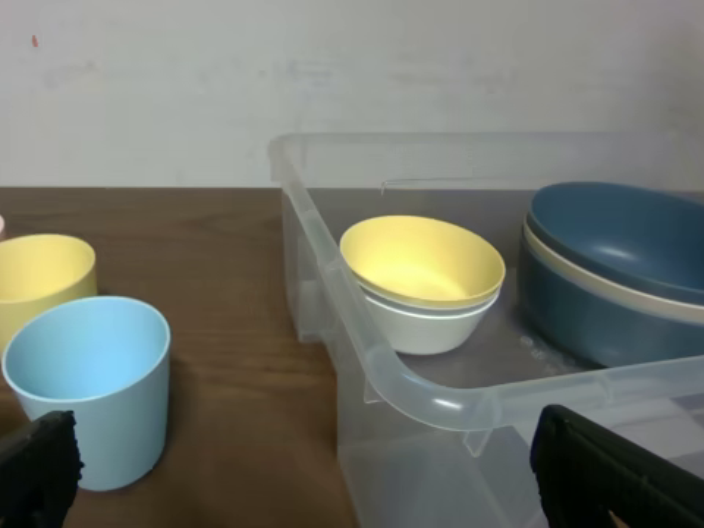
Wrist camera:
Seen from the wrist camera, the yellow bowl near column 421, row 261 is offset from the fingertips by 10.7 centimeters to the right.
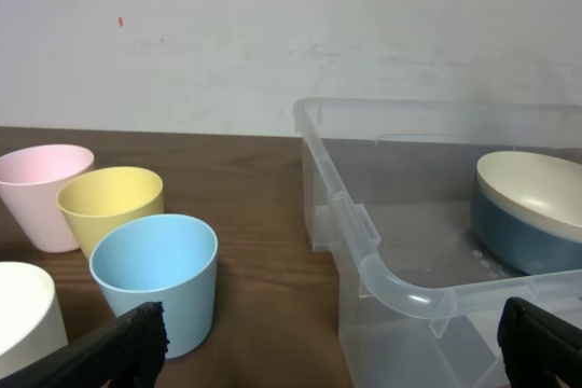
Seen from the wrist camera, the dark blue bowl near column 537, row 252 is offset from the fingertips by 20.6 centimeters to the right.
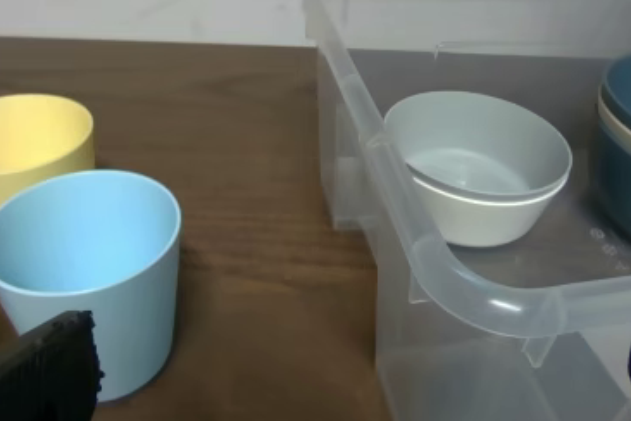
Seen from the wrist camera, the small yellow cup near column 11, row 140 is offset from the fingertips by 19.3 centimeters to the left.
